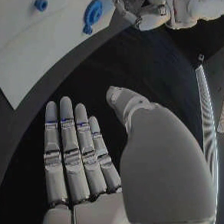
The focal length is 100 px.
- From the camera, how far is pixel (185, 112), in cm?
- 144.5 cm
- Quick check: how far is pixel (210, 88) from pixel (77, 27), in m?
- 2.914 m
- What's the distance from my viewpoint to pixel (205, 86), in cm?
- 196.9 cm
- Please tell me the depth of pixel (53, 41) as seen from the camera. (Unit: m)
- 0.180 m
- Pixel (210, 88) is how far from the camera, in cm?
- 177.3 cm
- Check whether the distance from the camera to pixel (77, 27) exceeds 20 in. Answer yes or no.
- no
